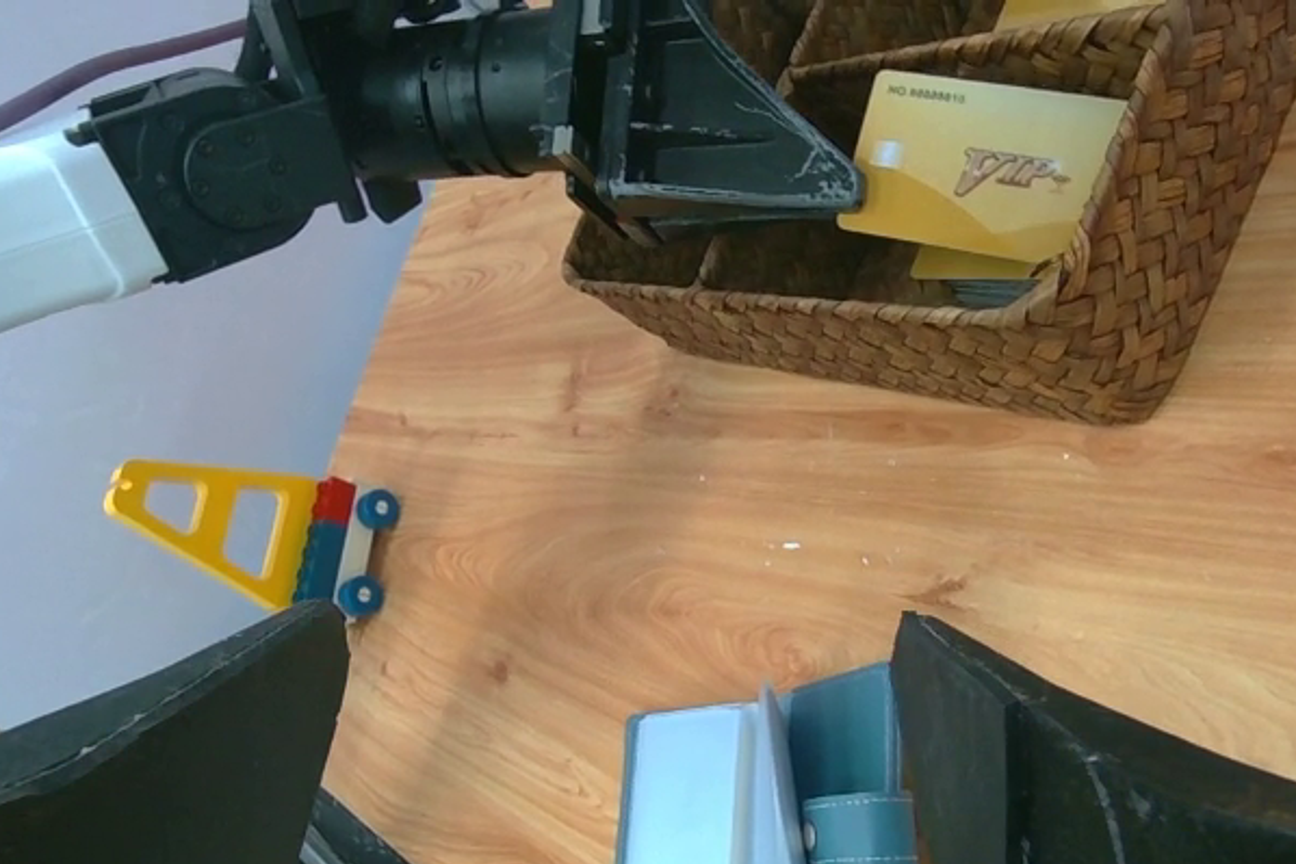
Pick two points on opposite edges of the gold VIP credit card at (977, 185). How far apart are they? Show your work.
True size: about 5.0 cm
Endpoints: (966, 250), (995, 85)
Size in pixels = sqrt((995 - 966)^2 + (250 - 85)^2) = 168 px
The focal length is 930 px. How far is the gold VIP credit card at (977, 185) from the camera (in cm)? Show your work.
Depth = focal length * true size / size in pixels = 930 * 5.0 / 168 = 27.7 cm
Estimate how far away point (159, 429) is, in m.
0.751
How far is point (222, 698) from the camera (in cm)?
10.7
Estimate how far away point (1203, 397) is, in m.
0.287
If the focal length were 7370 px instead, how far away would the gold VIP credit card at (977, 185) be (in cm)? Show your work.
Depth = focal length * true size / size in pixels = 7370 * 5.0 / 168 = 219.3 cm
